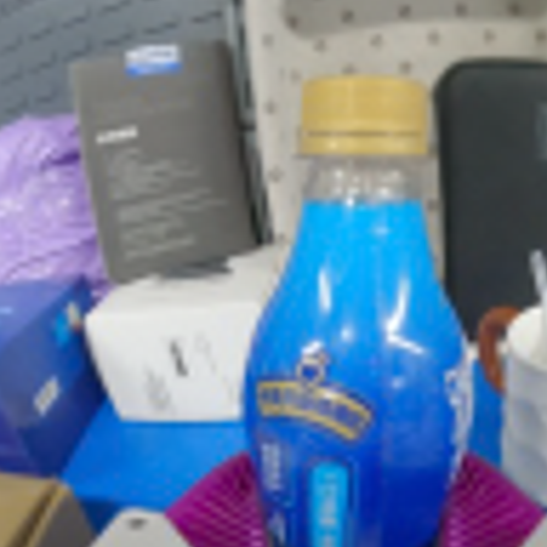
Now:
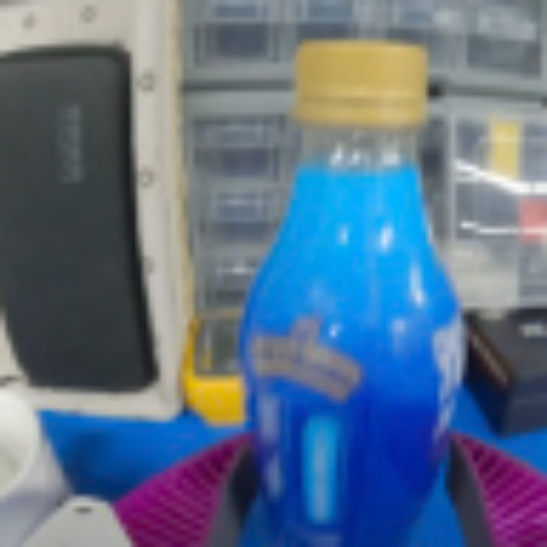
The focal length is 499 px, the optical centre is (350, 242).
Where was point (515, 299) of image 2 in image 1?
out of view
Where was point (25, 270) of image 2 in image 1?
[491, 234]
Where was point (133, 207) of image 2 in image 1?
out of view
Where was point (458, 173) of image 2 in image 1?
out of view
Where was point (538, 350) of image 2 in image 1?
out of view
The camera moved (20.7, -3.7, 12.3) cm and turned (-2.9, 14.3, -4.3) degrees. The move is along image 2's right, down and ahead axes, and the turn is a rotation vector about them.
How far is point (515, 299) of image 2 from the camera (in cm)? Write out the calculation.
Same point in image 1: out of view, so can't triangulate
Depth by eye ~ 33.5 cm
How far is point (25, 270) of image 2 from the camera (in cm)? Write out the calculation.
Same point in image 1: (491, 234)
Lens distortion: too large to triangulate
Depth by eye ~ 25.2 cm
